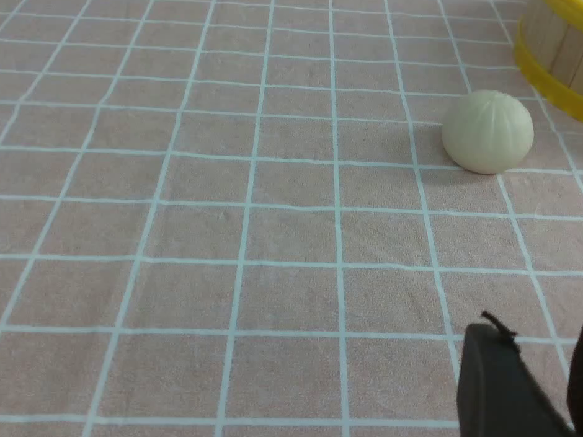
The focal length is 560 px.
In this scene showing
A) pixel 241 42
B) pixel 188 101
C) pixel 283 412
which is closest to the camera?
pixel 283 412

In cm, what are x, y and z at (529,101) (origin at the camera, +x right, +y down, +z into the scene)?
(17.0, -8.4, 39.4)

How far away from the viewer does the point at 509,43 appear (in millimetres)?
464

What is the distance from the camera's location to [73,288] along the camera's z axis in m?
0.261

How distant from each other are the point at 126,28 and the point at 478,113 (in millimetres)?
287

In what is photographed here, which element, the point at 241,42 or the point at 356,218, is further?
the point at 241,42

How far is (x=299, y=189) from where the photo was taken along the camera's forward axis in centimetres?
31.7

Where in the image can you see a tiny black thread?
[496,321]

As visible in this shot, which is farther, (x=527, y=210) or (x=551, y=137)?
(x=551, y=137)

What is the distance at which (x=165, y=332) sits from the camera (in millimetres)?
245

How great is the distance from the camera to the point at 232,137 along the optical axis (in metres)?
0.351

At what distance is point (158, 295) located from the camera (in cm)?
26.0

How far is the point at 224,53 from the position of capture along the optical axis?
43.0 cm

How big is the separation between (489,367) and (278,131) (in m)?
0.279

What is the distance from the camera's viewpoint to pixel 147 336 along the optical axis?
243 millimetres

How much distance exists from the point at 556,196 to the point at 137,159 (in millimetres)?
244

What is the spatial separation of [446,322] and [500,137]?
120mm

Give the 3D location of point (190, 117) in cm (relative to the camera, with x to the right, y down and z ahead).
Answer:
(-6.4, -6.5, 36.5)
